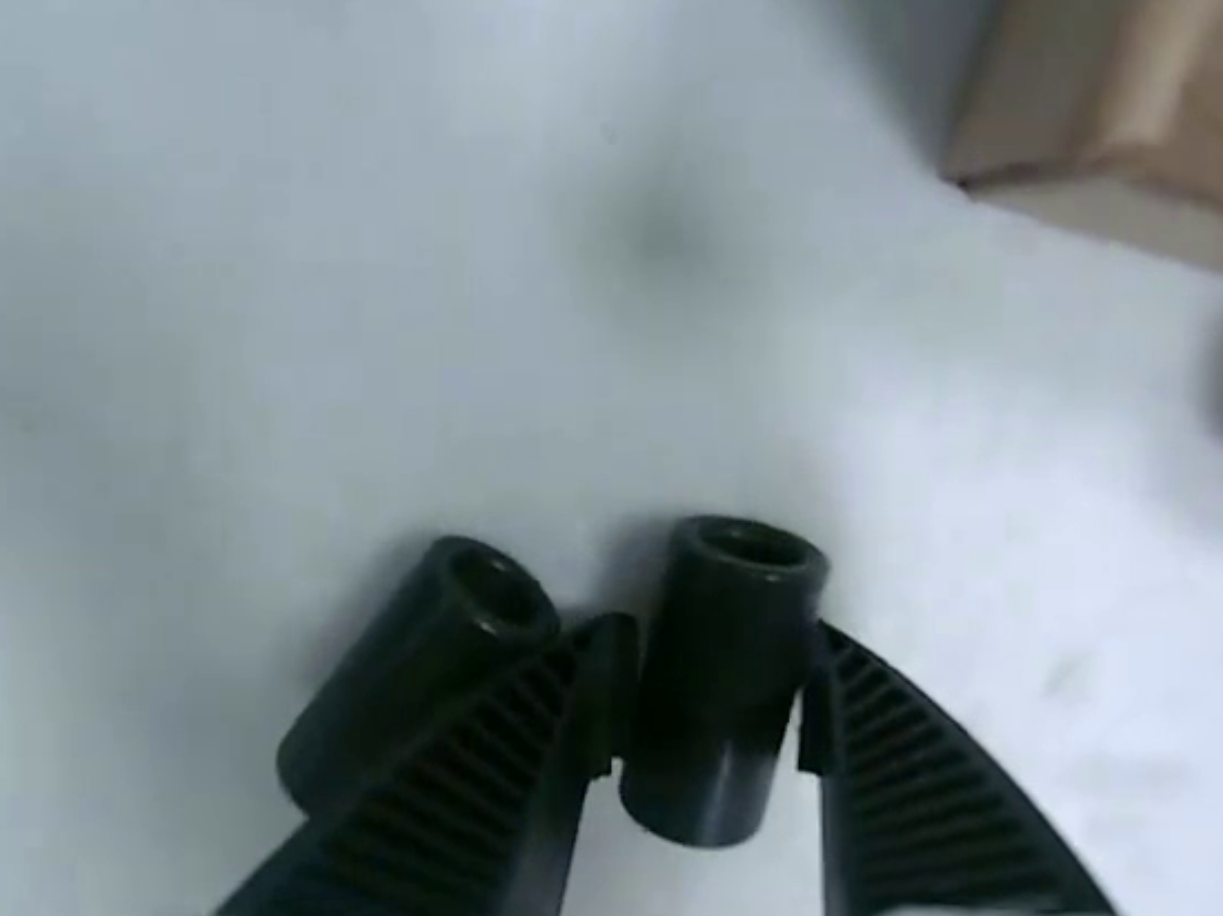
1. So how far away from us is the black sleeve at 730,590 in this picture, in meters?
0.104 m
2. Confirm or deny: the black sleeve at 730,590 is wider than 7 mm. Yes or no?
yes
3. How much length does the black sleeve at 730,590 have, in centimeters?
3.7 cm
